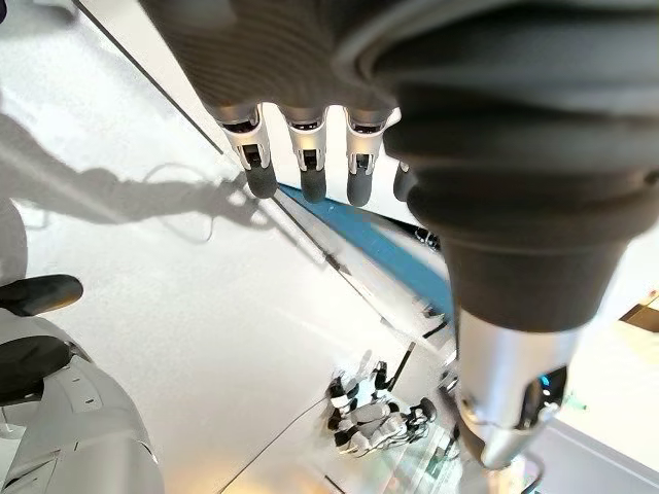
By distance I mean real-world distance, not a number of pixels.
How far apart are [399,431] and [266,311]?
72.4 centimetres

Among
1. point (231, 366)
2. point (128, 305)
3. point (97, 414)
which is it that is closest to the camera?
point (97, 414)

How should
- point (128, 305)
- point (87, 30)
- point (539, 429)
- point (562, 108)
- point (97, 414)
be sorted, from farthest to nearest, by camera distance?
point (128, 305), point (87, 30), point (97, 414), point (539, 429), point (562, 108)

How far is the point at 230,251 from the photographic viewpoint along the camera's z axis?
85.9cm

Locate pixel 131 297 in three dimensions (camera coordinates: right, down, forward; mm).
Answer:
(-449, 71, 708)

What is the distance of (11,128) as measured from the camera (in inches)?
19.85

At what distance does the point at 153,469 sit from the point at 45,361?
21.1 cm

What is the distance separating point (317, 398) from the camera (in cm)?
142.9

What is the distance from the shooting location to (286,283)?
3.483ft

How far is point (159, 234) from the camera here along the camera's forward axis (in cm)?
71.6

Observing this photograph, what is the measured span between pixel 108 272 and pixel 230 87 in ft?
2.382

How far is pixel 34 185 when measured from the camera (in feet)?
1.777

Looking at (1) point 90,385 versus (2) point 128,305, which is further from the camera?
(2) point 128,305

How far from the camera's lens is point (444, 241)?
0.264ft

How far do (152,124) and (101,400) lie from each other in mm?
554

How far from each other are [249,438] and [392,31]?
51.47 inches

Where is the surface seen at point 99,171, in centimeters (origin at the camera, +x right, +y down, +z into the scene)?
(-44.4, -17.7, 60.6)

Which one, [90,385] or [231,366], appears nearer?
[90,385]

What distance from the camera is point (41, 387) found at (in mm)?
360

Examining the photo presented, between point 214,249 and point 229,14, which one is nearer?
point 229,14

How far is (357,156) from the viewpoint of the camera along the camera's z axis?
0.155 metres

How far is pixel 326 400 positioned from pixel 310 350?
0.348 m

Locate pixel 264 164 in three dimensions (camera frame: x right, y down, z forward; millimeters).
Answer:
(-34, -48, 152)
